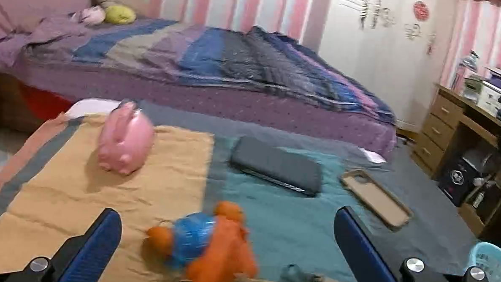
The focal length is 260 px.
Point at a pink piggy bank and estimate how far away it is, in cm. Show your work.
Position in the image: (126, 136)
Edge pixels: (113, 170), (138, 108)
Span in the image = √((138 - 113)² + (170 - 108)²) = 67 px
Physical span ≈ 8.8 cm
Depth = focal length × physical span / span in the image = 260 × 8.8 / 67 = 34.1 cm
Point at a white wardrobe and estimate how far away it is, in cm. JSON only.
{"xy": [391, 45], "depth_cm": 203.1}
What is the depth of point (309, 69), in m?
1.20
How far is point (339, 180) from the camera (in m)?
0.42
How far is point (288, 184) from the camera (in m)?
0.38
